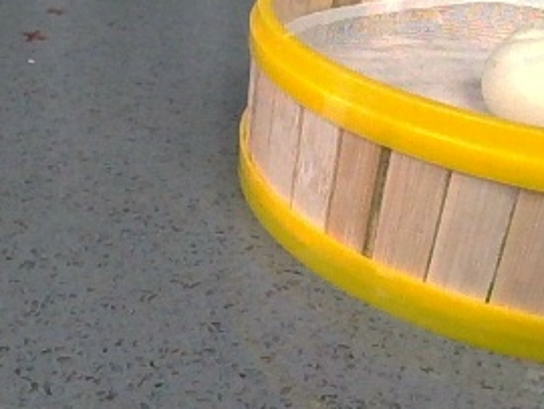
* **measured depth of the point at [277, 309]:** 24 cm
* **dist the point at [69, 379] to the point at [119, 172]:** 12 cm
* **closer to viewer the point at [315, 377] vs the point at [119, 172]:** the point at [315, 377]
* **the point at [393, 313] camera range:** 24 cm
* **more remote of the point at [49, 49] and the point at [69, 379]:** the point at [49, 49]
* **the point at [420, 353] camera range:** 23 cm
* **distance the point at [49, 49] to the point at [420, 353]:** 28 cm
